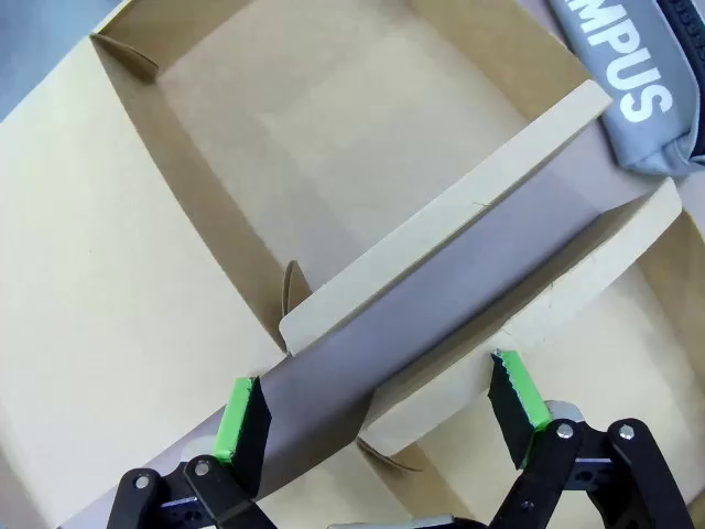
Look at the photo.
How far does the camera sit from the spot at (463, 510)?
Answer:
roughly 8 in
How far does the grey fabric zip pencil case at pixel (643, 100) lie from the point of view of this shot?
Answer:
roughly 8 in
how far is the grey fabric zip pencil case at pixel (643, 100) from the spot at (463, 510) in real life
Answer:
roughly 11 in
